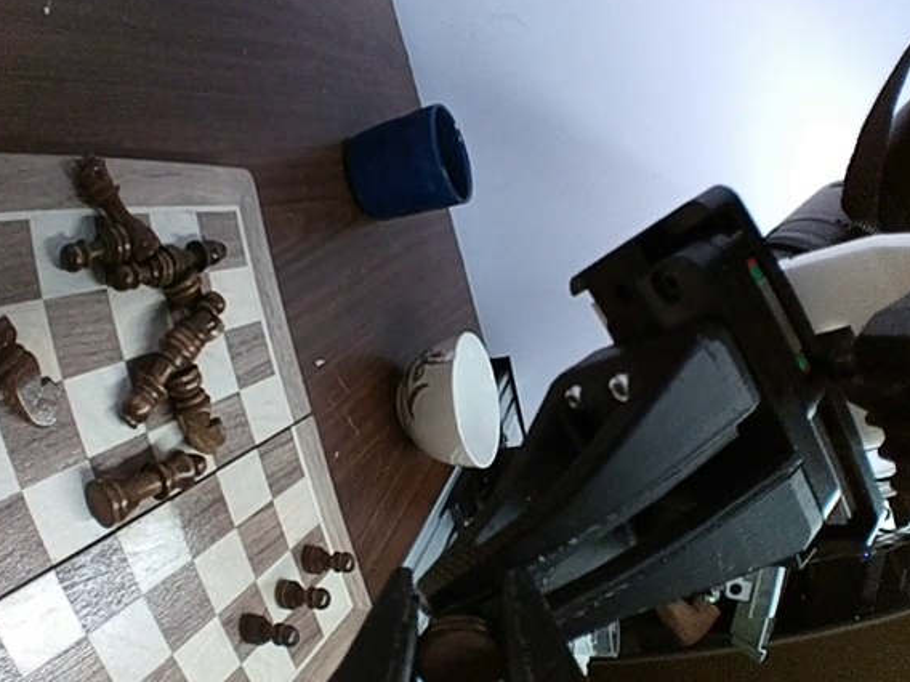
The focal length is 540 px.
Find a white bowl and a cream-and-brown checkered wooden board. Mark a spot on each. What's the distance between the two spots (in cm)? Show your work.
White bowl: pixel (449, 409), depth ≈ 40.7 cm
Cream-and-brown checkered wooden board: pixel (140, 602), depth ≈ 16.2 cm
Offset in the image plane ≈ 12.2 cm
Depth offset = 40.7 - 16.2 = 24.5 cm
Distance = sqrt(offset in the image plane^2 + depth offset^2) = sqrt(12.2^2 + 24.5^2) = 27.4 cm
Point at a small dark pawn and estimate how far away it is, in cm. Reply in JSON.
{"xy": [257, 629], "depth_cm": 20.8}
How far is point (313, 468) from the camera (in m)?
0.287
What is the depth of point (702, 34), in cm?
58.2
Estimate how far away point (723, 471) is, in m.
0.114
